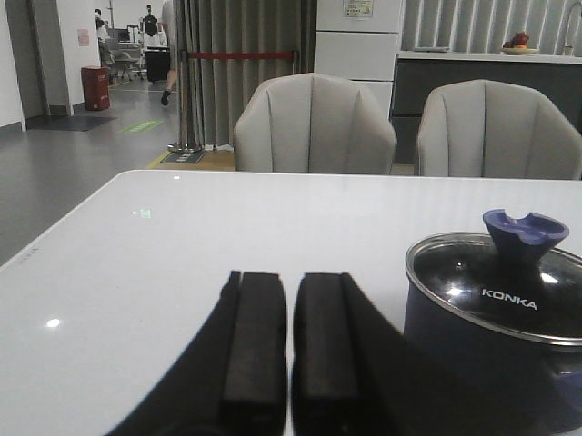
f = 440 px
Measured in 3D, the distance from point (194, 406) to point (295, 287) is 0.45 meters.
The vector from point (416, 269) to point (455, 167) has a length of 1.06 meters.
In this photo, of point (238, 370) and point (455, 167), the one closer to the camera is point (238, 370).
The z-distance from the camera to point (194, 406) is 0.07 meters.
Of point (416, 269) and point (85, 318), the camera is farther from point (85, 318).
